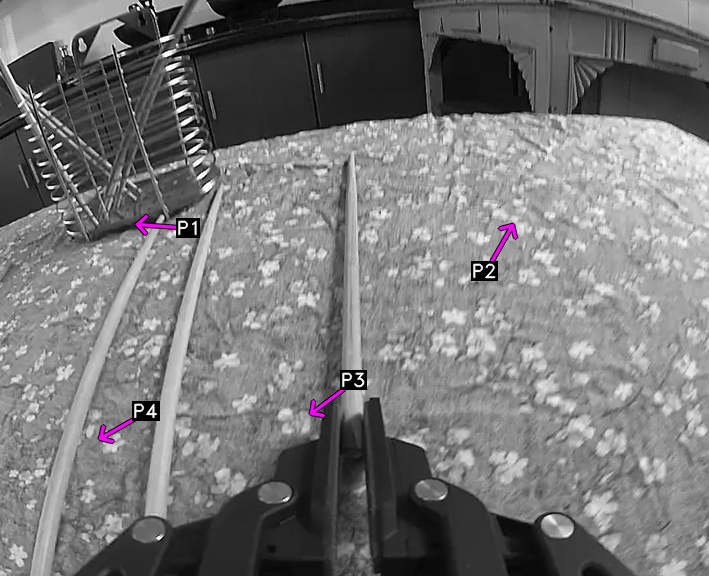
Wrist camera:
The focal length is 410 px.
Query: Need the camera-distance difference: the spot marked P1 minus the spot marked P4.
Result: That's about 15.0 centimeters.
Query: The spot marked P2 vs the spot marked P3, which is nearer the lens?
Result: Pretty sure it's the spot marked P3.
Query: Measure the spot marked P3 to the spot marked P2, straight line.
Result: Roughly 16.0 centimeters in a straight line.
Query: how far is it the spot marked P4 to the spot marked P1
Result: Approximately 19.7 centimeters.
